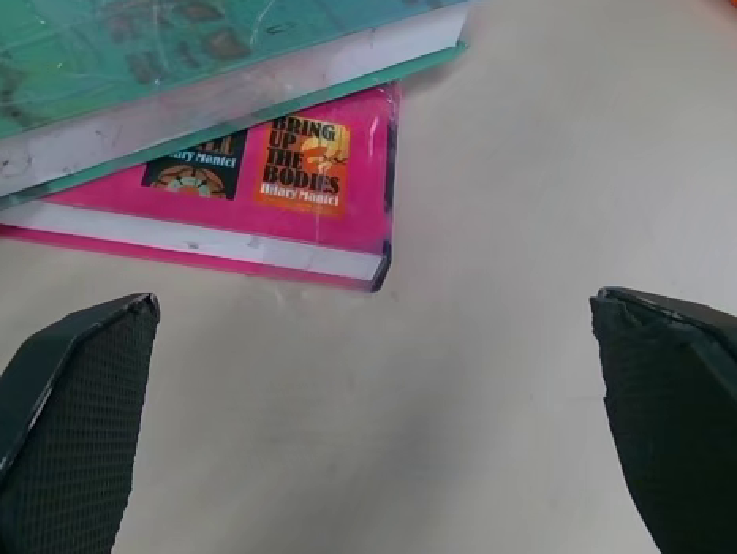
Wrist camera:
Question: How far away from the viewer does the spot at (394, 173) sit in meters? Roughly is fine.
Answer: 0.22 m

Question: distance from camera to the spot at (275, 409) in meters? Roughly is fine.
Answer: 0.18 m

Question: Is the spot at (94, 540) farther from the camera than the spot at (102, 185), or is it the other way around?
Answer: The spot at (102, 185)

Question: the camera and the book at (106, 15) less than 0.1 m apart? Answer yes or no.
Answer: No

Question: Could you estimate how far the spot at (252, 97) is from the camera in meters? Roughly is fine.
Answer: 0.20 m

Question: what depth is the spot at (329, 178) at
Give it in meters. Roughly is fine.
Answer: 0.21 m

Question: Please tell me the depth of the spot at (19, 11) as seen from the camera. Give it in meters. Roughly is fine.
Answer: 0.18 m

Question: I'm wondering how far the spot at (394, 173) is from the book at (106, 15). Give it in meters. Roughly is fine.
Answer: 0.11 m

